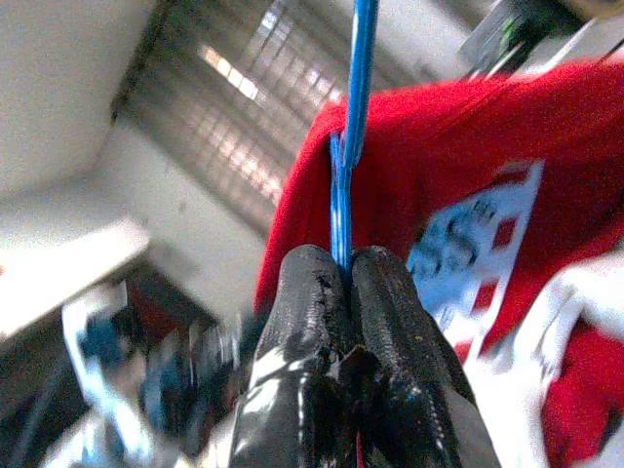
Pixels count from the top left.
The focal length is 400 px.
How far away does the surface at x=510, y=355 sit from the point where this was shot, in inches? Tell me briefly. -> Depth: 10 in.
How far away does the surface at x=128, y=389 sit from the point where this was shot, in inches? Tell me briefly. -> Depth: 10 in.
How far away does the surface at x=219, y=395 sit from the point where this was shot, in inches? Tell me briefly. -> Depth: 9 in.
How far away does the surface at x=379, y=313 sit from the point where this was shot, in inches? Tell me briefly. -> Depth: 3 in.
How far away does the surface at x=182, y=385 sit from the point where this was shot, in inches? Tell me briefly. -> Depth: 9 in.
How far away does the surface at x=291, y=263 sit from the point where this was shot, in inches? Tell me briefly. -> Depth: 3 in.
Tell me the distance from the viewpoint to the surface at x=463, y=316. I need it in inches. Tell me briefly. -> Somewhere near 11 in.
